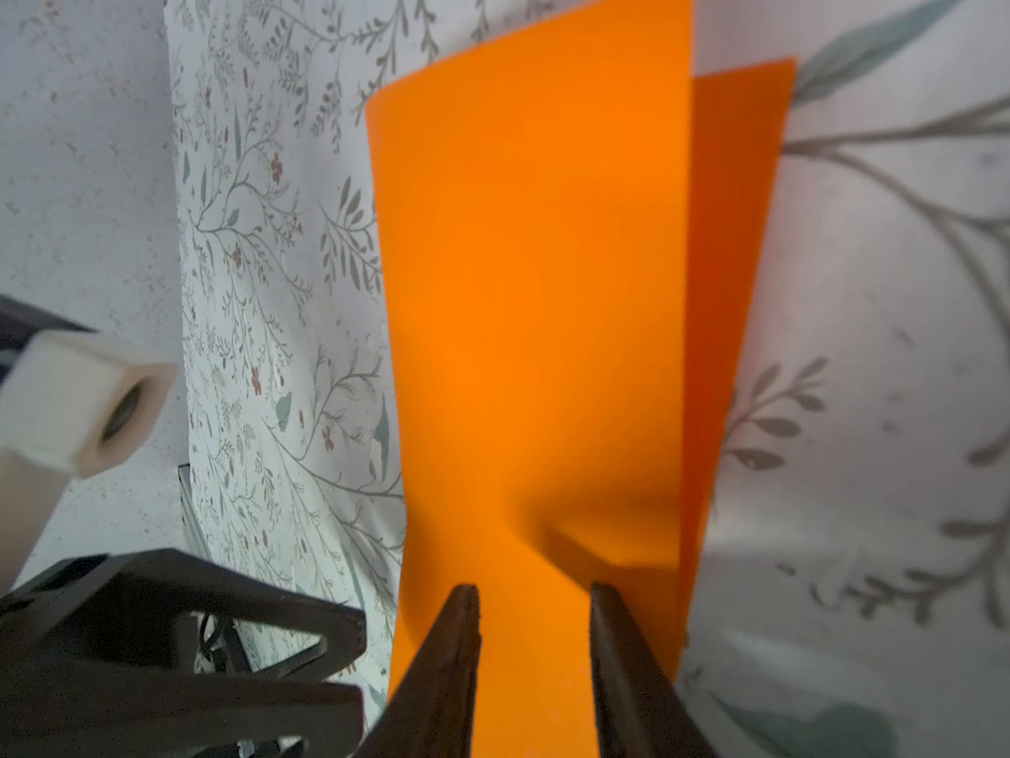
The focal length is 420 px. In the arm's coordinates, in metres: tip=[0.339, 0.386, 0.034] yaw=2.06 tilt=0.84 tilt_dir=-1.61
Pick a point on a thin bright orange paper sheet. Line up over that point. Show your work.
Thin bright orange paper sheet: pixel (570, 206)
Spot straight below the gripper: (560, 590)
Offset right in the image ≈ 0.007 m
Offset up in the image ≈ 0.081 m
Image right, in the arm's axes = (cos(yaw), sin(yaw)) = (cos(2.06), sin(2.06)) = (-0.470, 0.883)
Image up, in the arm's axes = (-sin(yaw), cos(yaw)) = (-0.883, -0.470)
Move = offset right × image right + offset up × image up = 0.007 × (-0.470, 0.883) + 0.081 × (-0.883, -0.470) = (-0.075, -0.032) m
New position = tip + move = (0.339, 0.386) + (-0.075, -0.032) = (0.264, 0.354) m
Distance to move = √((-0.075)² + (-0.032)²) = 0.082 m
Lined up to begin with (within 0.02 m)? 0.082 ≥ 0.02, so no
